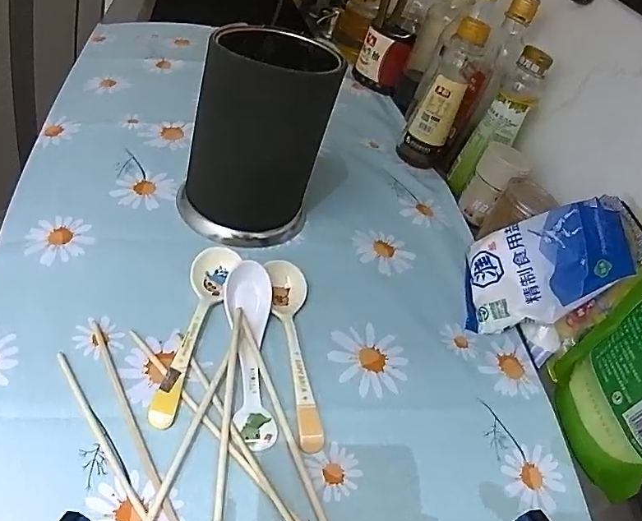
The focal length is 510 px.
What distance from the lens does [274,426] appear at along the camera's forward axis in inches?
12.48

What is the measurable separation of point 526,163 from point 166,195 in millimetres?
371

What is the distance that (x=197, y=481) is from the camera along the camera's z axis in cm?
28.0

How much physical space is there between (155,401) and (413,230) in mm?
321

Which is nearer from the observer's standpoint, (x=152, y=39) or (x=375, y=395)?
(x=375, y=395)

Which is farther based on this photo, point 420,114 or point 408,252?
point 420,114

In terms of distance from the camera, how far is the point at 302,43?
0.41 metres

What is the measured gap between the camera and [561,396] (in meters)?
0.41

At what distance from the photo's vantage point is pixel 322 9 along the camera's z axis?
1.04 m

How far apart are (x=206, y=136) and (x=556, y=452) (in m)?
0.38

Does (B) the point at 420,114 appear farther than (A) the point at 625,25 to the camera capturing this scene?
Yes

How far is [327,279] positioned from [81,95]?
0.40m

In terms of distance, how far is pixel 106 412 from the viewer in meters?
0.29

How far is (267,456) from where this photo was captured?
0.995 ft

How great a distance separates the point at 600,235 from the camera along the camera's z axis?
1.314 feet

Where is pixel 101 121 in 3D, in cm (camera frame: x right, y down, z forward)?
(-24.5, -17.0, 53.2)

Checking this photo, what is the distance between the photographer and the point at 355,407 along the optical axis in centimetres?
35.0

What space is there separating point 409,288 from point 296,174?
0.14 metres

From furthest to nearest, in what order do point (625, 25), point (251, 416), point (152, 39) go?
1. point (152, 39)
2. point (625, 25)
3. point (251, 416)

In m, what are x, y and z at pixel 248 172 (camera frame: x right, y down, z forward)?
(-0.056, -0.071, 0.396)

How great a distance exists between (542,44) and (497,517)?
520 millimetres

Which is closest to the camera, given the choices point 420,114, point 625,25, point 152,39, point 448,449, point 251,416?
point 251,416

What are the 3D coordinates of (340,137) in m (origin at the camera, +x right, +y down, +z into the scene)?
(0.025, -0.155, 0.625)
